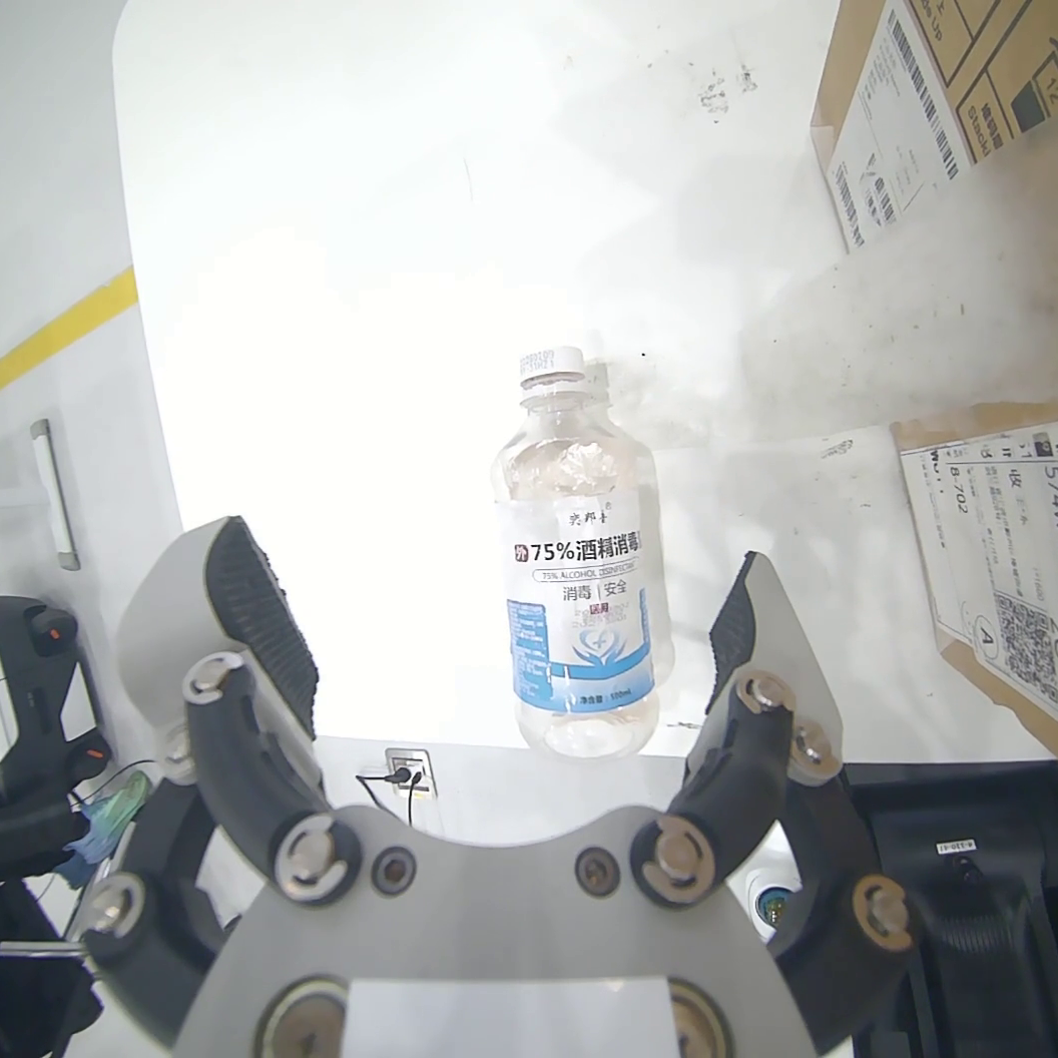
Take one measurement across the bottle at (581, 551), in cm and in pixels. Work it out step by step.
True span ≈ 17.4 cm
Opposite edges: (561, 347), (602, 757)
Span in pixels = √((602 − 561)² + (757 − 347)²) = 412 px
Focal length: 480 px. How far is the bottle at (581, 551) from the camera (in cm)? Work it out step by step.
Distance = focal length × true span / span in pixels = 480 × 17.4 / 412 = 20.3 cm
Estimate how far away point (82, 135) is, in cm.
117.5
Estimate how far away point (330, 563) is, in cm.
31.4
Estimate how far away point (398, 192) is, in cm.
26.1
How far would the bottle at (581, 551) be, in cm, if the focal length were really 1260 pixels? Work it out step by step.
Distance = focal length × true span / span in pixels = 1260 × 17.4 / 412 = 53.2 cm
